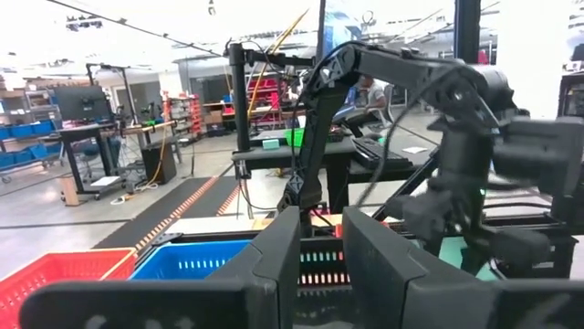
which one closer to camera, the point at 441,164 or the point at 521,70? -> the point at 441,164
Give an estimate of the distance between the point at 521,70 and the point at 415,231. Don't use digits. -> four thousand two hundred six millimetres
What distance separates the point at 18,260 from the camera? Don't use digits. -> two thousand four hundred seventy-seven millimetres
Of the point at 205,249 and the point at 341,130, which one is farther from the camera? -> the point at 341,130
